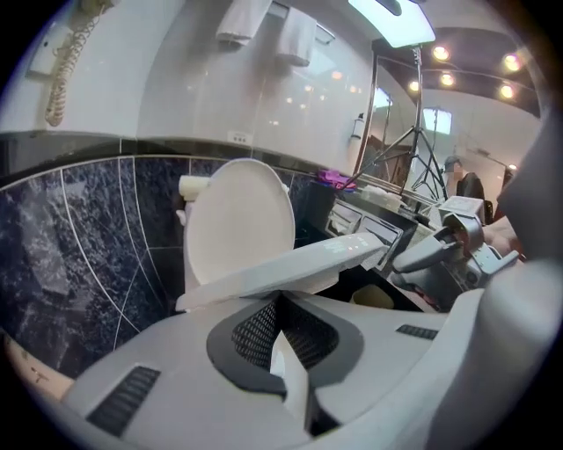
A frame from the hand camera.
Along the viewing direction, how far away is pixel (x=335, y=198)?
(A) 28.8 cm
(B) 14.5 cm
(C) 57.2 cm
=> (C)
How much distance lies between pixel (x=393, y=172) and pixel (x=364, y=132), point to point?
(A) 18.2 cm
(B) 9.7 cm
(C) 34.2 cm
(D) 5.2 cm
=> (C)
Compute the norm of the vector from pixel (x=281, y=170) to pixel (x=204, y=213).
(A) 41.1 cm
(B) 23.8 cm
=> (A)
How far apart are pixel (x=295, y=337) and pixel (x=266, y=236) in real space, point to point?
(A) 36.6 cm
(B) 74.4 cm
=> (A)
